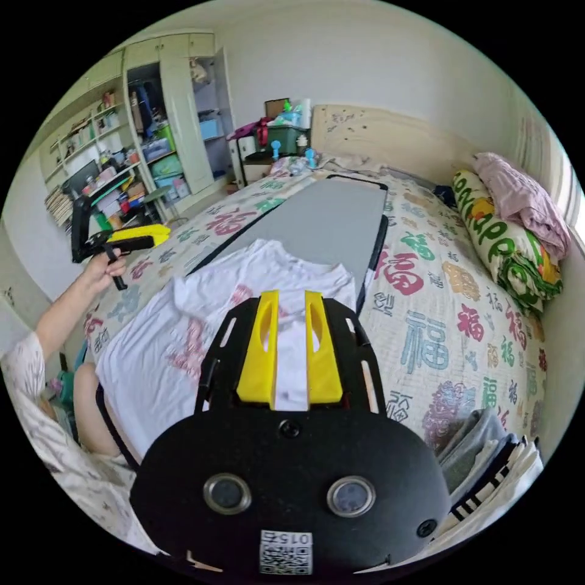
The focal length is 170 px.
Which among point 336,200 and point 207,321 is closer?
point 207,321

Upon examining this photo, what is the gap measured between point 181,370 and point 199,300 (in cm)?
25.2

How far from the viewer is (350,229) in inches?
31.15

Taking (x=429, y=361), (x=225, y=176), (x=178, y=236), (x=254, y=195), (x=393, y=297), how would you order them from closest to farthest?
(x=429, y=361), (x=393, y=297), (x=178, y=236), (x=254, y=195), (x=225, y=176)

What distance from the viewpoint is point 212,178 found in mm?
2694

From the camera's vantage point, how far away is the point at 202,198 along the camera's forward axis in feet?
9.076

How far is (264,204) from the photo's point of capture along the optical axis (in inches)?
40.95

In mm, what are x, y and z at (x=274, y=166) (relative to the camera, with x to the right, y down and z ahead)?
(-203, -1564, 1689)

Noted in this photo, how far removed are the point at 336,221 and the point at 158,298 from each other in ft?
3.040

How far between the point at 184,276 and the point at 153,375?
1.434 ft

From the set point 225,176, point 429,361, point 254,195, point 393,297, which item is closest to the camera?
point 429,361

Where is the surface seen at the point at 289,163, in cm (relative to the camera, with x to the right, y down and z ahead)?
(-2.3, -158.1, 165.8)

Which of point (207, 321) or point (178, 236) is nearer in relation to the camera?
point (207, 321)

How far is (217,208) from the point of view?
110.7 centimetres

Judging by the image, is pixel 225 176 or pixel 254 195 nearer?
pixel 254 195

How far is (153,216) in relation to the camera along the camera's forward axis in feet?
6.845

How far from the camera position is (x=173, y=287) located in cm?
62.2

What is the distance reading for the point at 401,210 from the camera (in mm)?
982

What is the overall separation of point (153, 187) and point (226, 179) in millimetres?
1541

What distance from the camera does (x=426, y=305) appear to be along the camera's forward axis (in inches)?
21.22

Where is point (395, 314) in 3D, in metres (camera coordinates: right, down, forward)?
(0.355, 0.053, 0.524)

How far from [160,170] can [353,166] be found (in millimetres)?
2907

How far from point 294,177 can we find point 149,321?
1.619 meters
